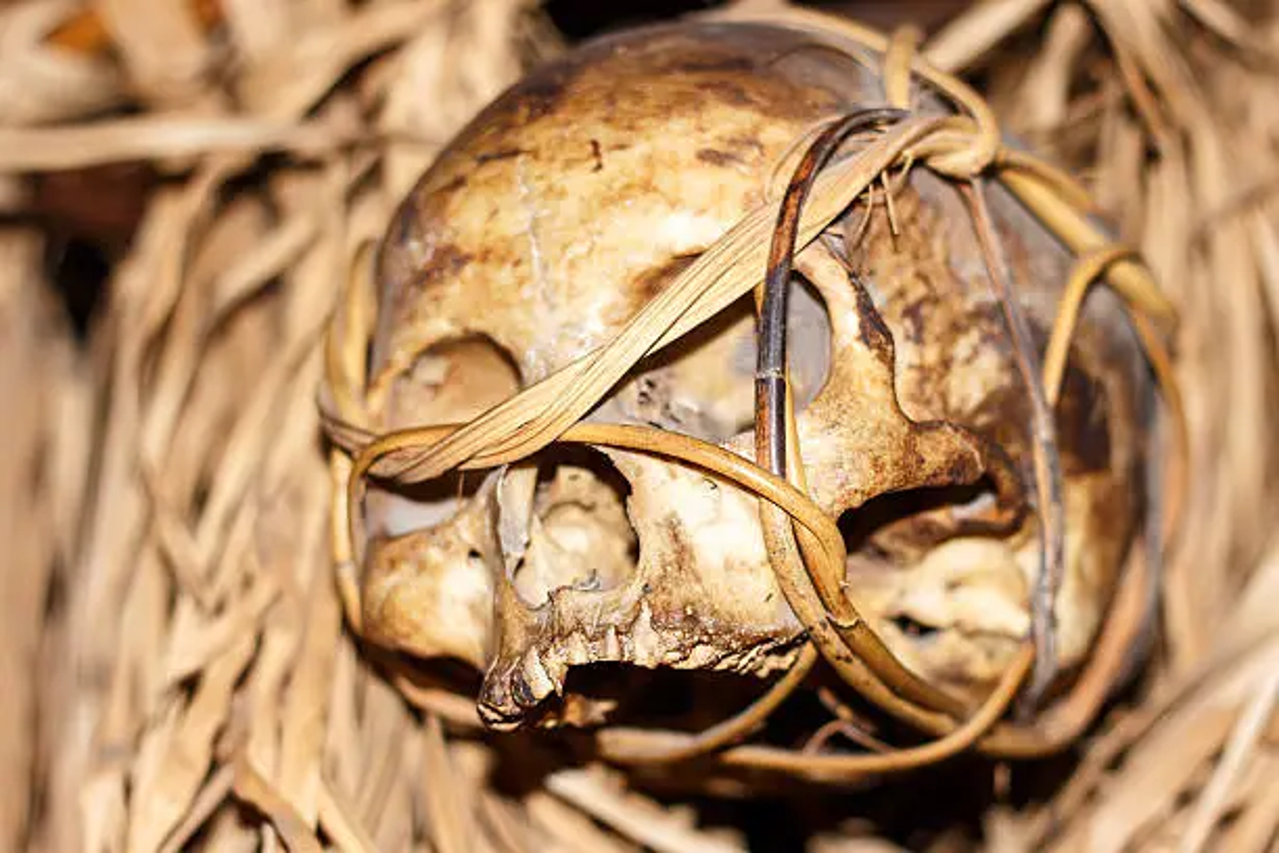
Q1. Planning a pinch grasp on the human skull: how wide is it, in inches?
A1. 5.4 in

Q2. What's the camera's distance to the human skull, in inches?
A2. 16.2 in

